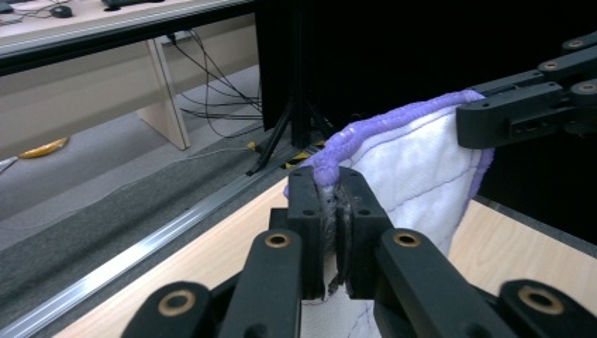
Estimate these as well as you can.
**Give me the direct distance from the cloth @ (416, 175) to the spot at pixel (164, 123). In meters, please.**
Around 1.792 m

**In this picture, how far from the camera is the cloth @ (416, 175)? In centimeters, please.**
Around 13.7 cm

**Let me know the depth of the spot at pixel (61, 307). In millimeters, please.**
Around 1022 mm

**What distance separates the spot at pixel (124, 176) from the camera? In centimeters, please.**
Around 155.1 cm

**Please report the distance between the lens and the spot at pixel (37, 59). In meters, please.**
Around 0.737 m

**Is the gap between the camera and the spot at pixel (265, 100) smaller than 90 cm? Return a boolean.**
False

